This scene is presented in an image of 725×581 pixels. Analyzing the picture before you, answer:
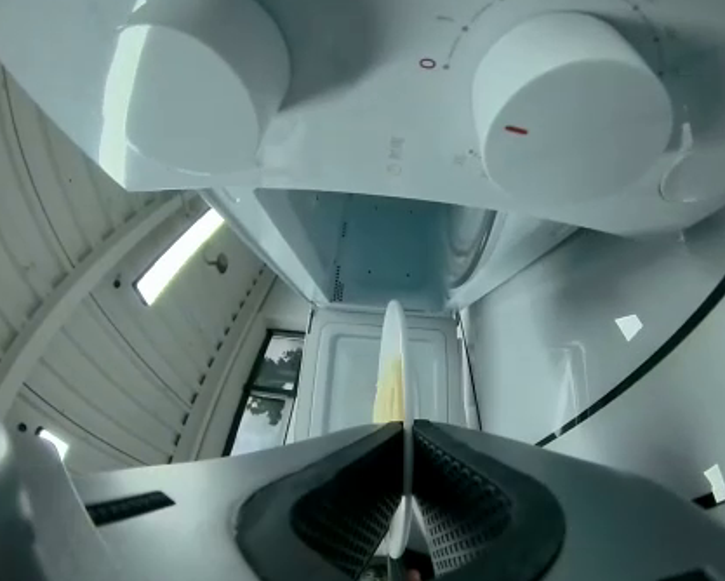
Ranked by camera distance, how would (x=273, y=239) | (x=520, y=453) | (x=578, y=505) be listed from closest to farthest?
(x=578, y=505) → (x=520, y=453) → (x=273, y=239)

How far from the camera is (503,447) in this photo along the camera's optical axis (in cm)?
7.1

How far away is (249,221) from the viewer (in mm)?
177

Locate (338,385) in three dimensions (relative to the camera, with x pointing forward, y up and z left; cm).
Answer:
(39.0, -14.4, 4.0)

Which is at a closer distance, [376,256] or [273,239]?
[273,239]

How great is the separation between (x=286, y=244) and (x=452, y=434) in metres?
0.181

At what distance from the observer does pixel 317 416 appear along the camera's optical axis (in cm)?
37.3

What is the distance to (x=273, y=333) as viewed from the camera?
11.461 feet

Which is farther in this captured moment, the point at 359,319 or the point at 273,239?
the point at 359,319

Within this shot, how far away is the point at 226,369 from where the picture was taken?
3.031 metres

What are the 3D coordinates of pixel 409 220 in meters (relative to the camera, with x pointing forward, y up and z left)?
(0.481, 0.134, -0.087)

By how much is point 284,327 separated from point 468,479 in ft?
11.985

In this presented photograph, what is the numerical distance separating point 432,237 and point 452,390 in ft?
0.893

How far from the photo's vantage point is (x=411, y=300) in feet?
1.410

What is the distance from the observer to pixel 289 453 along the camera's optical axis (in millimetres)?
77

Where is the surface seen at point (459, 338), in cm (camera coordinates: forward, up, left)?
(40.6, -8.0, -15.9)

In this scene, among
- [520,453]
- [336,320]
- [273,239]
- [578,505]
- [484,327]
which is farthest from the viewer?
[336,320]

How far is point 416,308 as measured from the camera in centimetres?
42.4

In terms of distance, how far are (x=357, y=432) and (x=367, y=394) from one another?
31.0cm

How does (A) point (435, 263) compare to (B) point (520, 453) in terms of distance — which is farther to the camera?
(A) point (435, 263)

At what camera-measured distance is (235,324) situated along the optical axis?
11.013 ft

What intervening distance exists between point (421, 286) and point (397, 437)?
0.361 metres

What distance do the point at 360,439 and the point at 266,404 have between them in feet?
11.213
